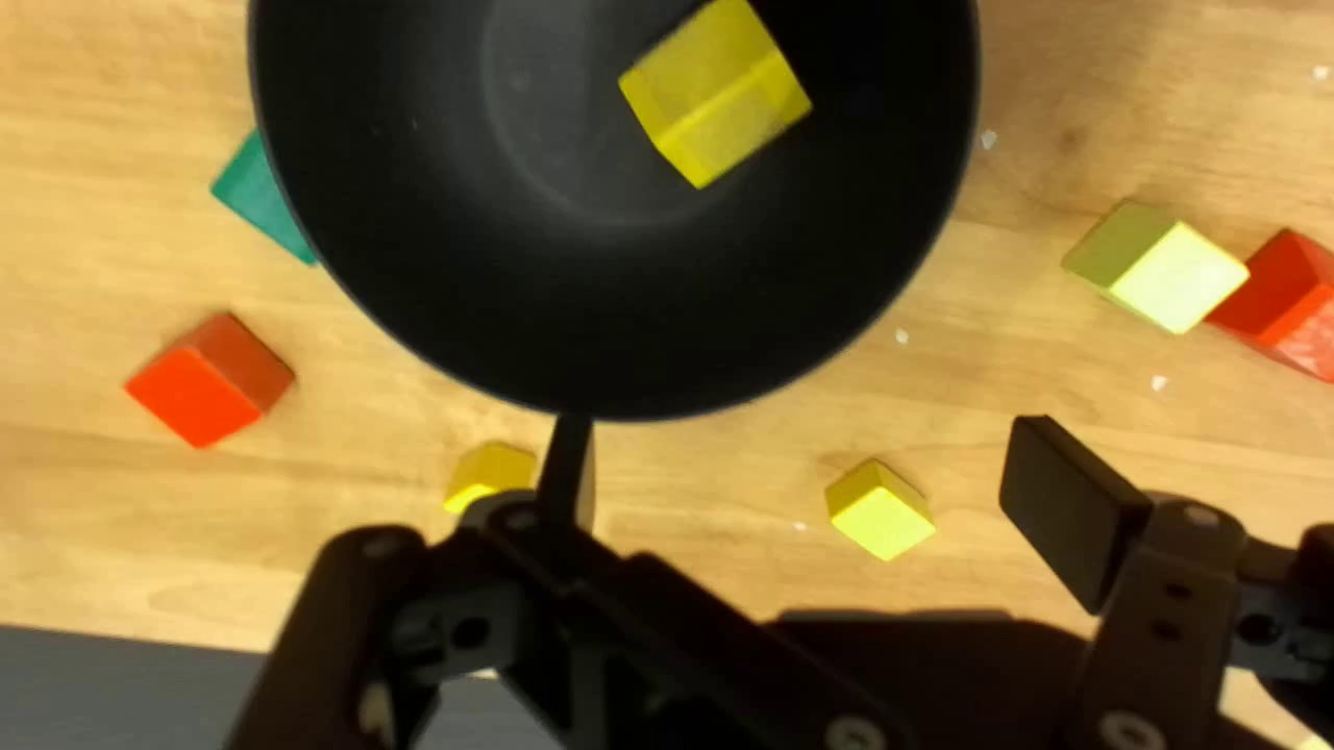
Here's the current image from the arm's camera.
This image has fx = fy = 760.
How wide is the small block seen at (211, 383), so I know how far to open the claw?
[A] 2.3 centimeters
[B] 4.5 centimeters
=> B
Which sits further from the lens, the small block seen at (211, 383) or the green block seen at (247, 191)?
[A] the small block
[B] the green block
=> A
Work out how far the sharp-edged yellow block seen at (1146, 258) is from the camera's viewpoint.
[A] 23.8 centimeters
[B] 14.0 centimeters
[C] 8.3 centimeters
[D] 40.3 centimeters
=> A
